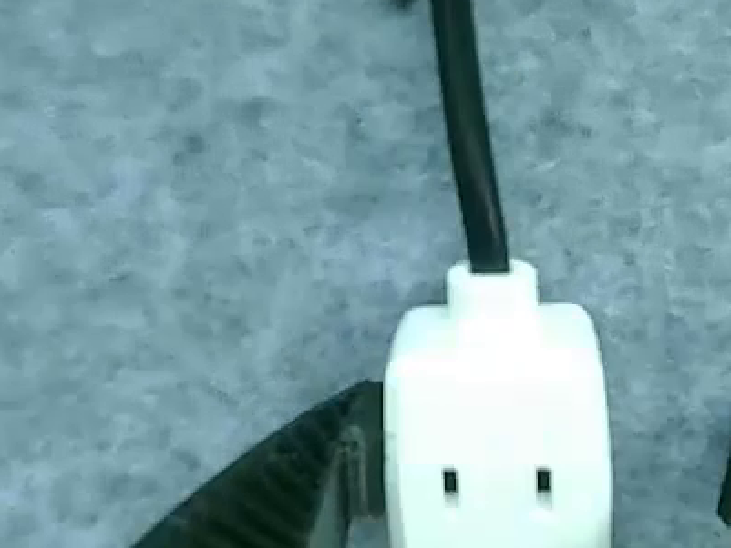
Depth of the white outlet socket at [498, 481] from the viewer? Roughly is fine.
Answer: Approximately 11 centimeters
How far is the spot at pixel [628, 448] located from the white outlet socket at [498, 481]? Roughly is fine.
Answer: Approximately 4 centimeters
How far away from the viewer does the spot at pixel [48, 157] sit? Roughly is fine.
Answer: Approximately 14 centimeters
Determine whether the spot at pixel [139, 264] is located at a distance greater than 7 centimeters from the camera. (yes/no)
Answer: Yes
Camera-to-spot at pixel [658, 361] range? Roughly is fine.
Answer: Approximately 13 centimeters
